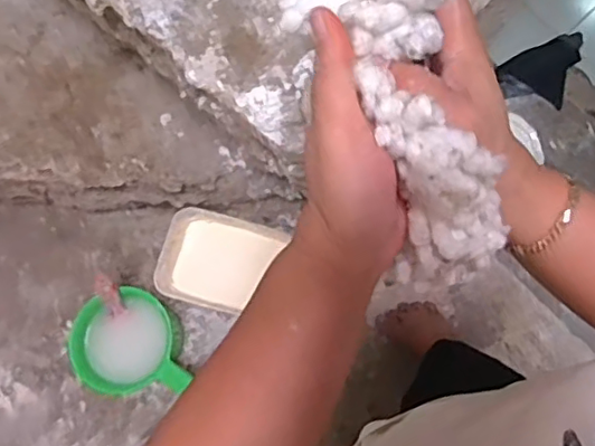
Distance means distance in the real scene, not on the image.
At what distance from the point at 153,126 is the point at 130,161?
0.053m

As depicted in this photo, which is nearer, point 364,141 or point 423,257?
point 364,141

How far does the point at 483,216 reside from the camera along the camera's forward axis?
0.298m

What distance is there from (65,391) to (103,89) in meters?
0.444

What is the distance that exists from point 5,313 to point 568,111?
152.3cm

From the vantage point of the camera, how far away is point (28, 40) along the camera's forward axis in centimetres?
86.6

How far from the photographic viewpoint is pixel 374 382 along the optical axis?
3.637ft

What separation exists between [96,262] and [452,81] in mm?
798

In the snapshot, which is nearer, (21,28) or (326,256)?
(326,256)

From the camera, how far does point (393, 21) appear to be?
0.273 metres

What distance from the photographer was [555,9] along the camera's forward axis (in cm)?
231.9

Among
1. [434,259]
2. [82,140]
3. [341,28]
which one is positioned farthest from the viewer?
[82,140]

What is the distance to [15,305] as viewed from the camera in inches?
39.27

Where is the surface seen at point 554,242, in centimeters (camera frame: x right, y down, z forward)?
(13.3, 1.0, 32.0)

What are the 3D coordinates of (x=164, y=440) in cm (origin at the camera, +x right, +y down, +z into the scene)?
(-5.9, 9.8, 29.9)

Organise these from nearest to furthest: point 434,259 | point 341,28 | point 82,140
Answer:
point 341,28, point 434,259, point 82,140

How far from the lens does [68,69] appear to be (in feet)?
2.808

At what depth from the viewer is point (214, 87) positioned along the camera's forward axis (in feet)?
2.005

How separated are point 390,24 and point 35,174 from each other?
0.683m

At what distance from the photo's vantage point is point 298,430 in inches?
11.85

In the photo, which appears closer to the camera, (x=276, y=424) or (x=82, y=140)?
(x=276, y=424)

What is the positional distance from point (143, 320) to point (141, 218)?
172mm

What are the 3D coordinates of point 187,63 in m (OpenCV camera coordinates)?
(-0.105, -0.154, 0.615)
